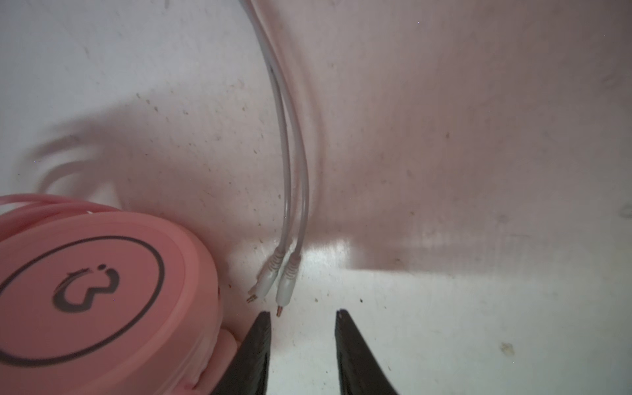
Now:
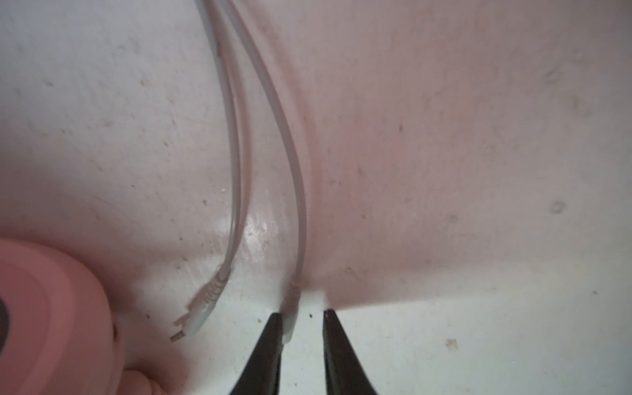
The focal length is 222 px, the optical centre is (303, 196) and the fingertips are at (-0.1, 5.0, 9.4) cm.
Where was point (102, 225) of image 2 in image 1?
[207, 212]
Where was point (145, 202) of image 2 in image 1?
[237, 195]
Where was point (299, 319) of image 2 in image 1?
[350, 303]
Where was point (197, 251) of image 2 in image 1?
[271, 235]
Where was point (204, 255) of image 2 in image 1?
[276, 239]
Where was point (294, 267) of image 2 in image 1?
[349, 254]
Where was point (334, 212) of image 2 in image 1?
[385, 208]
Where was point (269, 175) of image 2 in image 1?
[330, 176]
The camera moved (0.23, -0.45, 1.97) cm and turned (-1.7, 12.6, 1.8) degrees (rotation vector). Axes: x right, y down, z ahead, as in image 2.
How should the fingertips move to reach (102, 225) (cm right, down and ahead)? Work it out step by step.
In image 1: (207, 212)
Lens distortion: small
Without the rotation = (207, 212) rotated by (1.7, -12.6, -1.8) degrees = (143, 211)
Disparity in x = 143 - 102 = 41 px
Pixels from centre = 143 - 303 = -160 px
Depth = (focal length * move right - pixels from centre * move ahead) / disparity = (222 * 0.23 - (-160) * 1.97) / 41 = (51.06 - (-315.2)) / 41 = 366.26 / 41 = 8.9 cm
Right of the camera = (x - centre x) * depth / focal length = (102 - 303) * 8.9 / 222 = -8.1 cm
Down from the camera = (y - centre y) * depth / focal length = (225 - 196) * 8.9 / 222 = 1.2 cm
Offset = (right, down, depth) - fingertips = (-8.1, 1.2, 8.9) - (-0.1, 5.0, 9.4) = (-8.0, -3.8, -0.5) cm
Between the fingers? no
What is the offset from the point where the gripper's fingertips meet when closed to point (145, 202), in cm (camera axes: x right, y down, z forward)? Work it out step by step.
In image 1: (237, 195)
Lens distortion: small
Without the rotation = (237, 195) rotated by (1.7, -12.6, -1.8) degrees = (179, 191)
Disparity in x = 179 - 145 = 34 px
Pixels from centre = 179 - 303 = -124 px
Depth = (focal length * move right - pixels from centre * move ahead) / disparity = (222 * 0.23 - (-124) * 1.97) / 34 = (51.06 - (-244.28)) / 34 = 295.34 / 34 = 8.7 cm
Right of the camera = (x - centre x) * depth / focal length = (145 - 303) * 8.7 / 222 = -6.2 cm
Down from the camera = (y - centre y) * depth / focal length = (202 - 196) * 8.7 / 222 = 0.2 cm
Offset = (right, down, depth) - fingertips = (-6.2, 0.2, 8.7) - (-0.1, 5.0, 9.4) = (-6.1, -4.8, -0.7) cm
Between the fingers? no
